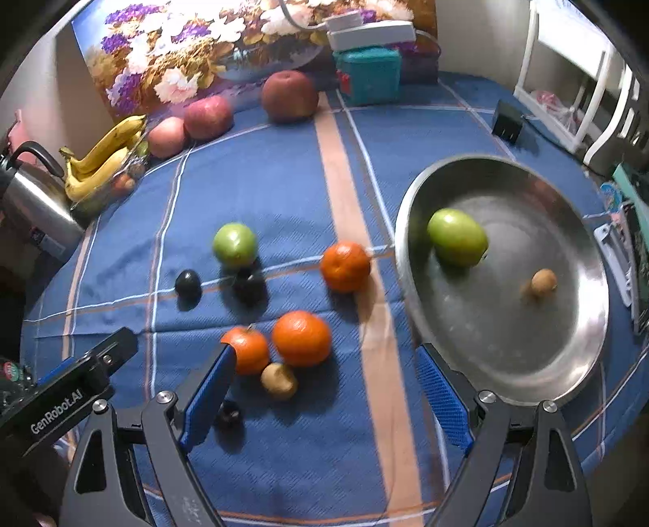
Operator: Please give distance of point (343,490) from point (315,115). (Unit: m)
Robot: 0.402 metres.
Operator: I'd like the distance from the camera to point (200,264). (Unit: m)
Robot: 0.218 metres.
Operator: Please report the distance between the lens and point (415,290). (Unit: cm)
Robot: 15.0 centimetres.
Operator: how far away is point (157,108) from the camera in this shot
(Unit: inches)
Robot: 11.1 inches.
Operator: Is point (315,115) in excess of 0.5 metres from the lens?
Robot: Nope.
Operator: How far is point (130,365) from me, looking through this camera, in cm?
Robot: 18.7 centimetres.
